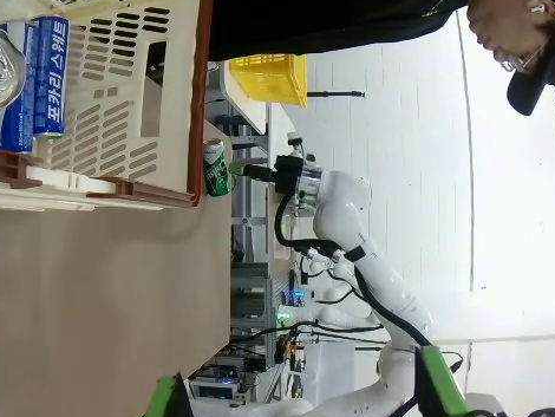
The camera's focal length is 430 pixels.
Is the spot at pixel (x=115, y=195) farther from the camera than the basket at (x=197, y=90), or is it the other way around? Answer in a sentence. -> Seen from the camera, of the spot at pixel (x=115, y=195) and the basket at (x=197, y=90) the further one is the basket at (x=197, y=90).
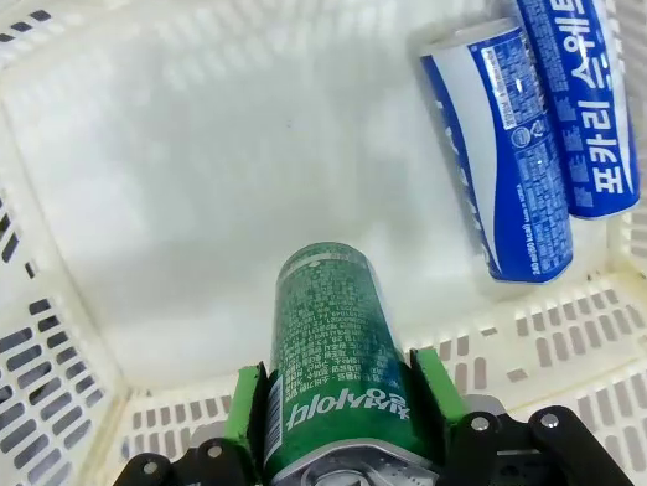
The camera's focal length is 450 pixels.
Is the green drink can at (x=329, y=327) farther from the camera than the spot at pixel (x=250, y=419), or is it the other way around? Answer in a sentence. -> Seen from the camera, of the green drink can at (x=329, y=327) and the spot at pixel (x=250, y=419) the further one is the green drink can at (x=329, y=327).
